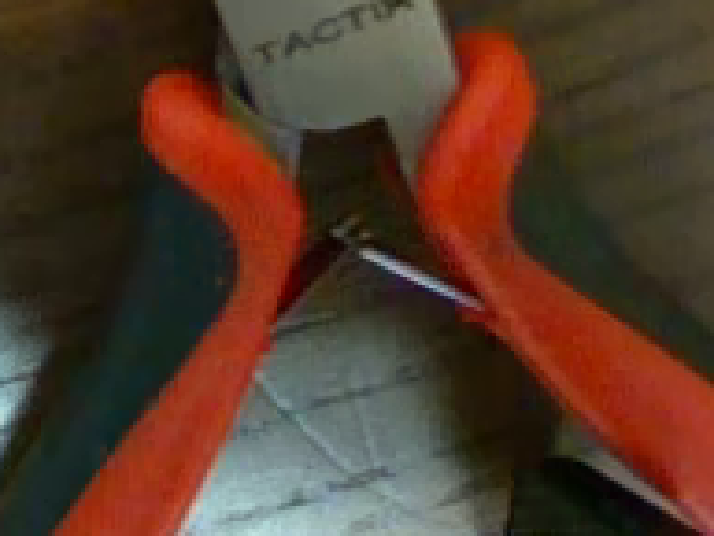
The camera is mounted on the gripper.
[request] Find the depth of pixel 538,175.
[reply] 8.9 cm
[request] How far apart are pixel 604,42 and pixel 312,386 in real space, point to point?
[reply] 3.3 cm
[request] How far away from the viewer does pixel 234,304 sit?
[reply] 8.0 cm
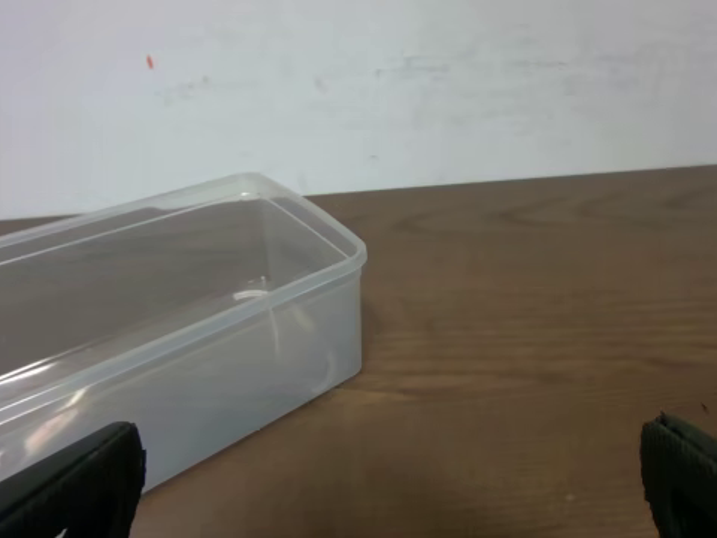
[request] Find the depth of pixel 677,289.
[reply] 39.1 cm
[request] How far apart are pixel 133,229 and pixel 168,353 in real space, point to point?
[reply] 15.9 cm
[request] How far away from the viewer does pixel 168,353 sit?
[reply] 24.2 cm
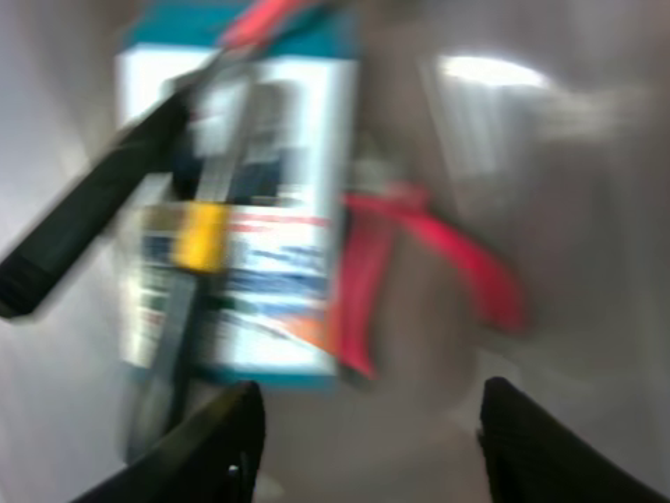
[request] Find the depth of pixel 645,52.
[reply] 19.6 cm
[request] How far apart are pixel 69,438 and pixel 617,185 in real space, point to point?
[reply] 27.7 cm
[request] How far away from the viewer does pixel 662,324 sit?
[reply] 21.5 cm
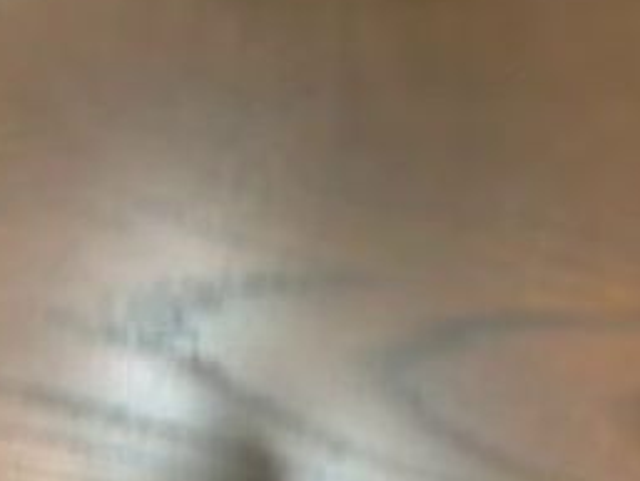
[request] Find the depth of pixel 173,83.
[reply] 29.2 cm
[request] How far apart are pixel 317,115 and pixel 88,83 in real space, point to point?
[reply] 8.4 cm
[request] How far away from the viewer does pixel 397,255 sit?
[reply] 31.2 cm
